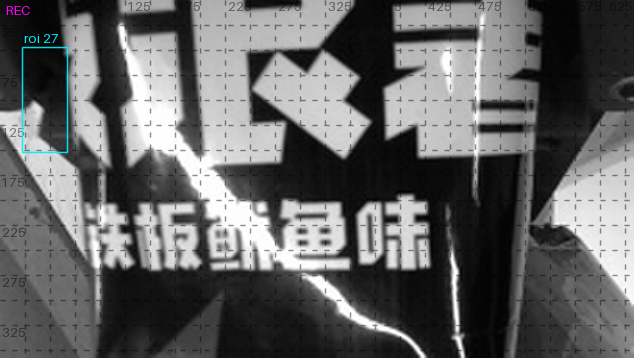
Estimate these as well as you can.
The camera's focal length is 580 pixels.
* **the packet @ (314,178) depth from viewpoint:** 0.063 m
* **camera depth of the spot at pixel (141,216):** 0.066 m
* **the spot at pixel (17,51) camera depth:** 0.071 m
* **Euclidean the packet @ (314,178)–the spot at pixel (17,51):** 0.037 m
